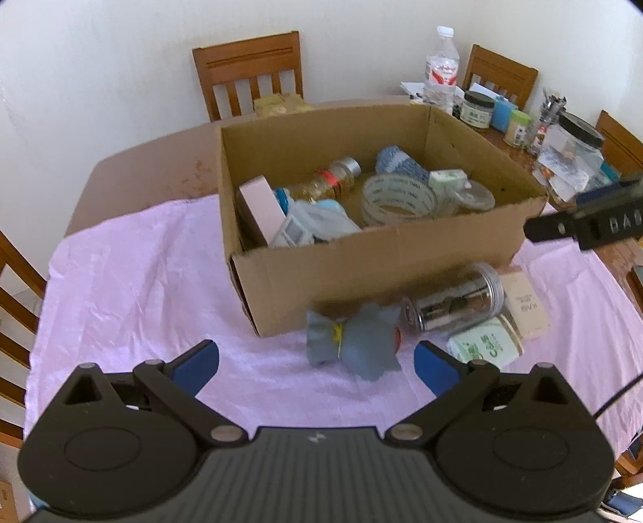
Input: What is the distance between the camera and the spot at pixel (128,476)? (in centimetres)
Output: 3.8 cm
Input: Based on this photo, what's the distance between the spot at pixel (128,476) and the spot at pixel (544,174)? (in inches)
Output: 23.4 in
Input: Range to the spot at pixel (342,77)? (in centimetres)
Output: 109.1 cm
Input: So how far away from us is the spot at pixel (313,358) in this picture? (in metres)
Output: 0.215 m
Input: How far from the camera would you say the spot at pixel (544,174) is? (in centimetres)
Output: 41.0 cm
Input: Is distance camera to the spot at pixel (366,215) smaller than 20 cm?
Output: No
